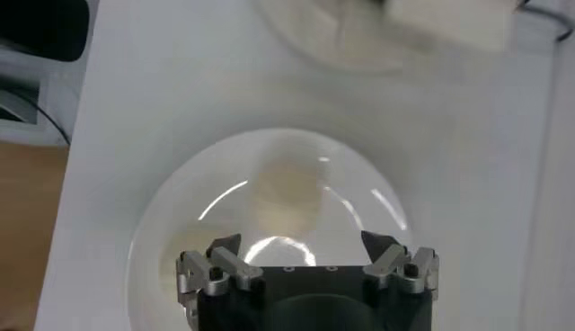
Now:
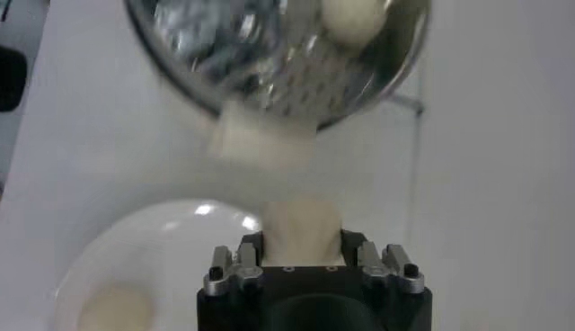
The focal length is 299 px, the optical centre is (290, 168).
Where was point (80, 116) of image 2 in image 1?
[160, 26]
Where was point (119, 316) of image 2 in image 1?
hidden
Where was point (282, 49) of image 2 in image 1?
out of view
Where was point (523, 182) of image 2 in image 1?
out of view
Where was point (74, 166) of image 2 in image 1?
[153, 87]
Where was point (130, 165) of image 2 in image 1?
[216, 89]
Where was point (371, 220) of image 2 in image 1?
[493, 175]
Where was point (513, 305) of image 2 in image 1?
out of view
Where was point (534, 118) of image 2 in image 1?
out of view
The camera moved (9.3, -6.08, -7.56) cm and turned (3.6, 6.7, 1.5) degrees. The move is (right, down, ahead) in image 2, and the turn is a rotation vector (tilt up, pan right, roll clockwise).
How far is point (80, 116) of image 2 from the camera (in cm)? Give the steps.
In image 1: (160, 26)
Lens distortion: small
Corrected for the turn = (160, 26) rotated by (-3.6, -6.7, -1.5) degrees = (117, 45)
Shift in y = 45 - 116 = -71 px
Pixels from centre = 45 - 168 = -123 px
Depth = (focal length · move down - pixels from centre · move ahead) / shift = (299 · (-6.08) - (-123) · (-7.56)) / (-71) = (-1817.92 - 929.88) / (-71) = -2747.8 / (-71) = 38.7 cm
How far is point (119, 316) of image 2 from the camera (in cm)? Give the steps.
In image 1: hidden, so can't triangulate
Depth ≈ 37.8 cm
